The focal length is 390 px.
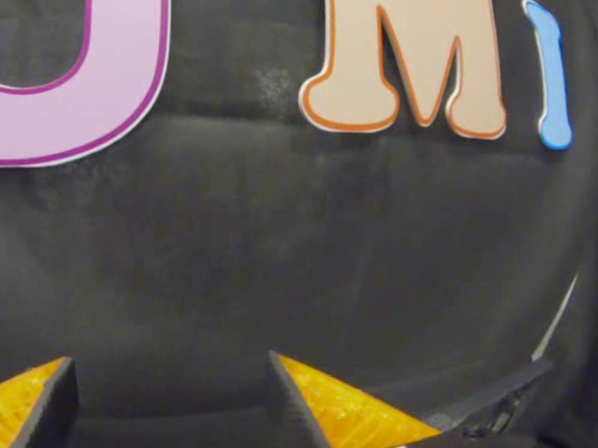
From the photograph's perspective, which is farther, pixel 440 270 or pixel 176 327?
pixel 440 270

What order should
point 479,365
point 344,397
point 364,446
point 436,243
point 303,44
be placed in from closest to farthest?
point 364,446
point 344,397
point 303,44
point 436,243
point 479,365

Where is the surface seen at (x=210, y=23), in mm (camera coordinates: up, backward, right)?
(153, -225, -49)

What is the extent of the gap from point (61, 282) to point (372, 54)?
30.1 cm

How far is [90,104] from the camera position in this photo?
213mm

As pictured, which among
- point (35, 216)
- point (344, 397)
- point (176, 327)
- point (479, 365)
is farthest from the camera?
point (479, 365)

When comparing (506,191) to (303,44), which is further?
(506,191)

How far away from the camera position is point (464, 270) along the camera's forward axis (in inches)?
15.59

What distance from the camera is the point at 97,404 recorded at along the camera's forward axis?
28.8cm

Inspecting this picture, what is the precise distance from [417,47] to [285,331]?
0.291 metres

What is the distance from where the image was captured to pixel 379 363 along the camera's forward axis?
39.5 centimetres

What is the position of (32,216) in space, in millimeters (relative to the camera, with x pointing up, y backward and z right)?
(6, -221, -177)

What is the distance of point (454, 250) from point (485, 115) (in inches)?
5.99

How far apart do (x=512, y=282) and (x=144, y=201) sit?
448 mm

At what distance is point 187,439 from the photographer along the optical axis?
327mm

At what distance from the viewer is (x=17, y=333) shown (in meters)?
0.240

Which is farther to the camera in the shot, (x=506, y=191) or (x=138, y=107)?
(x=506, y=191)

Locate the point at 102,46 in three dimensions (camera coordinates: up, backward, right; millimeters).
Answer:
(132, -202, -116)

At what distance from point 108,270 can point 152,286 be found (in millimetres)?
36

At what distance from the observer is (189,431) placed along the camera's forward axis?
32.8 cm

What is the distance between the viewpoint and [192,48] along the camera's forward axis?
0.226 m

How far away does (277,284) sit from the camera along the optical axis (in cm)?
30.9

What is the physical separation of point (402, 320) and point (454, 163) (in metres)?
0.178
